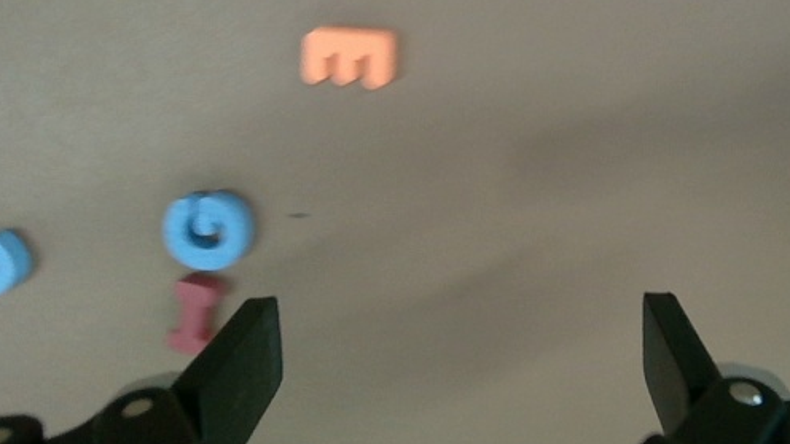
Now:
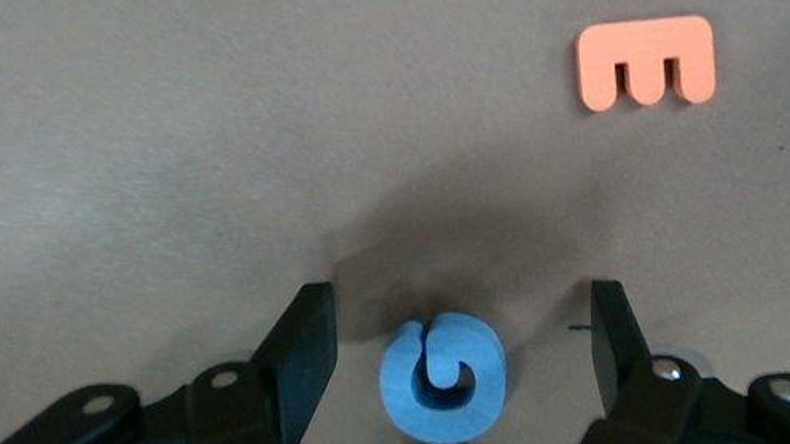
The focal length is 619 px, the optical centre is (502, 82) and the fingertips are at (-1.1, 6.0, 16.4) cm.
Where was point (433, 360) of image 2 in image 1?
[199, 217]
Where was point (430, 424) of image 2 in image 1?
[192, 256]
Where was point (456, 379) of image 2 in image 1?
[213, 231]
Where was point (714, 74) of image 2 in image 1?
[392, 69]
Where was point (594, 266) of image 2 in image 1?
[303, 180]
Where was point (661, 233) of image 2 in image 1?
[339, 164]
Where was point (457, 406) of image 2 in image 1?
[212, 248]
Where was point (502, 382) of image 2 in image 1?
[246, 239]
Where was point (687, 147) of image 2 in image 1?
[370, 114]
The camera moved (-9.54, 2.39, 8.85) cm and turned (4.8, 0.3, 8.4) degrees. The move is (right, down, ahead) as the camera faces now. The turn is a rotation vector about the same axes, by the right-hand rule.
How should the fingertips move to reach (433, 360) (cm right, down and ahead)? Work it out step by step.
Match in image 1: (199, 217)
Lens distortion: small
Corrected for the turn = (199, 217) rotated by (-4.8, -0.3, -8.4) degrees = (215, 317)
Parallax in x = 215 - 433 = -218 px
Pixels from centre = 215 - 502 = -287 px
Depth = (focal length · move right - pixels from centre · move ahead) / parallax = (619 · (-9.54) - (-287) · 8.85) / (-218) = (-5905.26 - (-2539.95)) / (-218) = -3365.31 / (-218) = 15.4 cm
Right of the camera = (x - centre x) · depth / focal length = (433 - 502) · 15.4 / 619 = -1.7 cm
Down from the camera = (y - centre y) · depth / focal length = (360 - 82) · 15.4 / 619 = 6.9 cm
Offset = (right, down, depth) - fingertips = (-1.7, 6.9, 15.4) - (-1.1, 6.0, 16.4) = (-0.6, 0.9, -1.0) cm
Between the fingers? yes
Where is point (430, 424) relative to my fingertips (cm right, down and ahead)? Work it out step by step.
Match in image 1: (192, 256)
Lens distortion: small
Corrected for the turn = (192, 256) rotated by (-4.8, -0.3, -8.4) degrees = (212, 360)
Parallax in x = 212 - 430 = -218 px
Pixels from centre = 212 - 502 = -290 px
Depth = (focal length · move right - pixels from centre · move ahead) / parallax = (619 · (-9.54) - (-290) · 8.85) / (-218) = (-5905.26 - (-2566.5)) / (-218) = -3338.76 / (-218) = 15.3 cm
Right of the camera = (x - centre x) · depth / focal length = (430 - 502) · 15.3 / 619 = -1.8 cm
Down from the camera = (y - centre y) · depth / focal length = (424 - 82) · 15.3 / 619 = 8.5 cm
Offset = (right, down, depth) - fingertips = (-1.8, 8.5, 15.3) - (-1.1, 6.0, 16.4) = (-0.7, 2.5, -1.1) cm
Between the fingers? no
